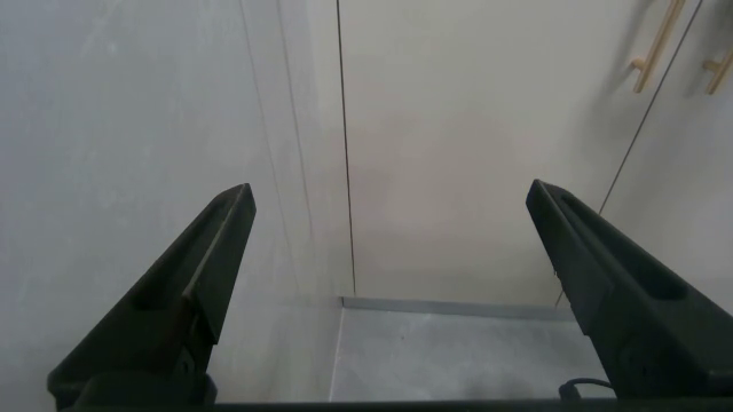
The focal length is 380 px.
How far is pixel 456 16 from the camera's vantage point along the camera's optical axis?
40.7 centimetres

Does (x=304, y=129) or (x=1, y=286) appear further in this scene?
(x=304, y=129)

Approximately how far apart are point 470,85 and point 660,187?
1.105 ft

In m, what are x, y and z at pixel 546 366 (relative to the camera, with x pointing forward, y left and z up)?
(0.724, -0.357, -0.307)

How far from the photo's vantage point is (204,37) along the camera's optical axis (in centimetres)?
19.0

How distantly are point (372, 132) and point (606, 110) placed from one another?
0.990 ft

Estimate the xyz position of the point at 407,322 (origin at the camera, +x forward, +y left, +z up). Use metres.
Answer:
(0.805, -0.091, -0.241)

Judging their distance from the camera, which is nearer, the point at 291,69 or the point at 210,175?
the point at 210,175

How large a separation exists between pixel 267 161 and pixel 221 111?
0.079m

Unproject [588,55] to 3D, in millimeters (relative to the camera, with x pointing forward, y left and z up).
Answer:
(431, -261, 182)

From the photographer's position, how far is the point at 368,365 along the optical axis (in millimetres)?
733

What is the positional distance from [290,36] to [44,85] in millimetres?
258

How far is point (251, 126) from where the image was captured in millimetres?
255

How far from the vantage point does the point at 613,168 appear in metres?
0.525

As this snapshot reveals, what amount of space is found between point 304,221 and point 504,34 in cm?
31.0

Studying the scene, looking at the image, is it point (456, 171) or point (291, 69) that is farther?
point (456, 171)

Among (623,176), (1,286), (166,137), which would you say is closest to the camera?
(1,286)

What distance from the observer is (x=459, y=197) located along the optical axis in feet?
1.842

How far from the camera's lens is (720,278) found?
0.647 m

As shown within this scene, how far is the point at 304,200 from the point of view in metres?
0.417

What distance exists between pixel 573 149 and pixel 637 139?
0.083m

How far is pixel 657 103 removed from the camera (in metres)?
0.465

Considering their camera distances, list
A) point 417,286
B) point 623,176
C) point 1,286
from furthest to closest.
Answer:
1. point 417,286
2. point 623,176
3. point 1,286
